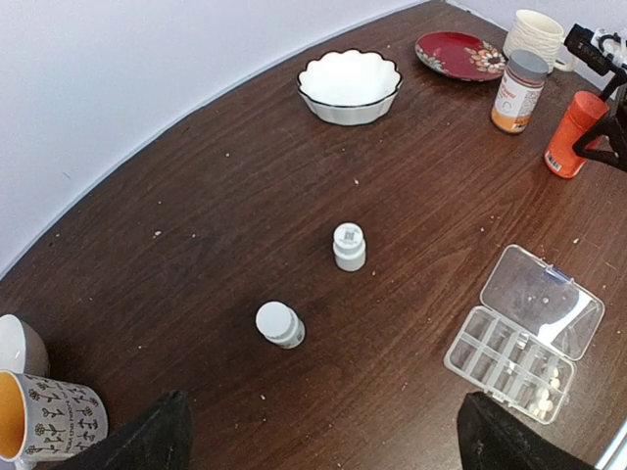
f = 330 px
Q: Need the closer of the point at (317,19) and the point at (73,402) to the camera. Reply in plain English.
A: It's the point at (73,402).
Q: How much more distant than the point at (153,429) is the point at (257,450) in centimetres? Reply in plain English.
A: About 18.8 cm.
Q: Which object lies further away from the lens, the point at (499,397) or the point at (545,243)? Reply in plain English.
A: The point at (545,243) is further away.
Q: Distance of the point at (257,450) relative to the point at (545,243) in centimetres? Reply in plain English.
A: Estimated: 36.7 cm.
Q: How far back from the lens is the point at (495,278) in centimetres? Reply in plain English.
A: Around 30.1 cm.
